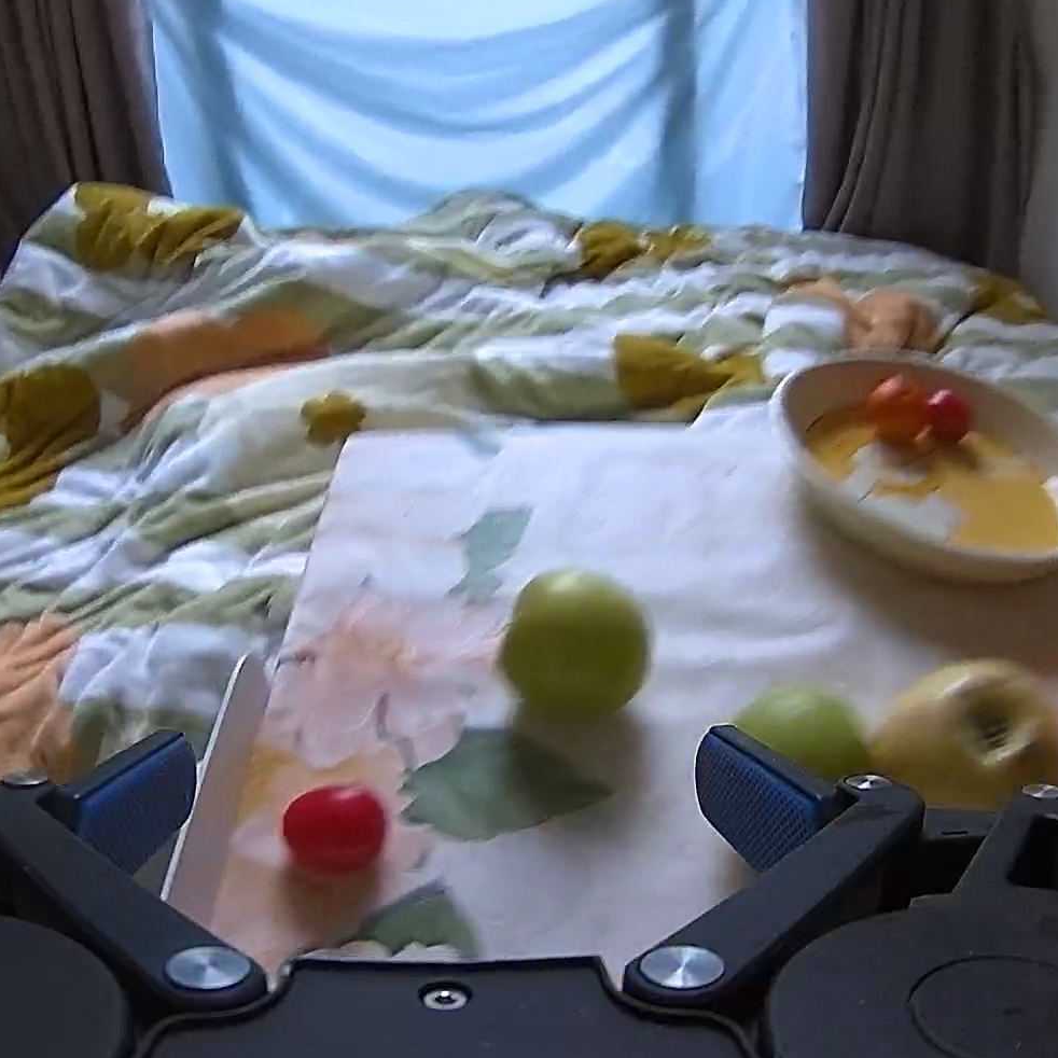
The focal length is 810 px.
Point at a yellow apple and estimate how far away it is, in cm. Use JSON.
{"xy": [968, 726], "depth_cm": 19.8}
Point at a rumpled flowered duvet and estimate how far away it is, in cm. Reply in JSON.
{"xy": [68, 406], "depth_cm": 85.5}
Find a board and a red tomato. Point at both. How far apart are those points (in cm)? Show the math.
Board: at (230, 773), depth ≈ 25.2 cm
Red tomato: at (334, 829), depth ≈ 23.6 cm
Difference across the image ≈ 3.9 cm
Depth difference = 25.2 − 23.6 = 1.6 cm
Distance = √(difference across the image² + depth difference²) = √(3.9² + 1.6²) = 4.2 cm
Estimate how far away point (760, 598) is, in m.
0.324
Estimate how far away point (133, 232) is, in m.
0.980
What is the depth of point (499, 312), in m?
0.932
